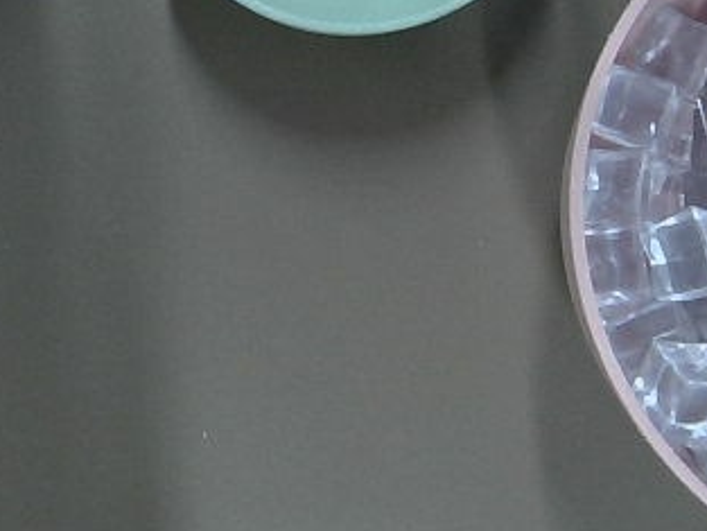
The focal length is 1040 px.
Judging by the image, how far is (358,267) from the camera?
36.8 centimetres

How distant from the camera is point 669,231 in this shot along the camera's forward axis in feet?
1.051

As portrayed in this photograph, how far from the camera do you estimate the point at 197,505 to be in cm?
36.2

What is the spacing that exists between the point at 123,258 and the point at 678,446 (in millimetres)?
188

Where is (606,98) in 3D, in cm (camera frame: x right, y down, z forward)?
(7.5, -5.0, 31.6)

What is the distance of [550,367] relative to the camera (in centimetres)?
37.2

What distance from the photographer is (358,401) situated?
0.367 metres

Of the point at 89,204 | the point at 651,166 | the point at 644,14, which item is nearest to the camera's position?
the point at 644,14

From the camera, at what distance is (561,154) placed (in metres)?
0.374

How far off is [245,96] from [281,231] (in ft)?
0.164

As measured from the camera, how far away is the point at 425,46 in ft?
1.219

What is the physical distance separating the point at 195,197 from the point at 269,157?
0.030m

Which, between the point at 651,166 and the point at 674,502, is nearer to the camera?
the point at 651,166

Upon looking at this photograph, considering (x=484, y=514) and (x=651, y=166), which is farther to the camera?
(x=484, y=514)

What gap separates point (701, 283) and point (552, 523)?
0.104 m

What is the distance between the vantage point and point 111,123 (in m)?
0.363

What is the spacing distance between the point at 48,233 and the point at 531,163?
172 millimetres

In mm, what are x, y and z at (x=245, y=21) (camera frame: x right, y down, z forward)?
(-39, -87, 367)

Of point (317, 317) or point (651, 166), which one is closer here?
point (651, 166)

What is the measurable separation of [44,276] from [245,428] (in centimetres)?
8.8

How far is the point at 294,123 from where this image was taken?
368mm

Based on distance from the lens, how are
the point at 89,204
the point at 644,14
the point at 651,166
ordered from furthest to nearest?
the point at 89,204
the point at 651,166
the point at 644,14

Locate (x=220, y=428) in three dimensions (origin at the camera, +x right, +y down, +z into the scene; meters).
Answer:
(-0.046, 0.056, 0.363)
